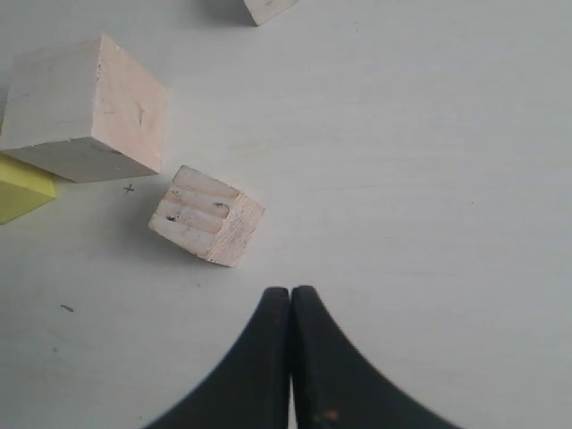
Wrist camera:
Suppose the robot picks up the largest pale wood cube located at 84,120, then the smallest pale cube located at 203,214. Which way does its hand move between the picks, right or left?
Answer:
Right
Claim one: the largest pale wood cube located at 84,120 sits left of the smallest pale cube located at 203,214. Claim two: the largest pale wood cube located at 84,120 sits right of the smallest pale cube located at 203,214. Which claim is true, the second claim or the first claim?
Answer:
The first claim
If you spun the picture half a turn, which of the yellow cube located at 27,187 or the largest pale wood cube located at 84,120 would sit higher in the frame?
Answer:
The yellow cube
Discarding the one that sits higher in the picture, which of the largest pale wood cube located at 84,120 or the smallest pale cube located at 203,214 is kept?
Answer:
The smallest pale cube
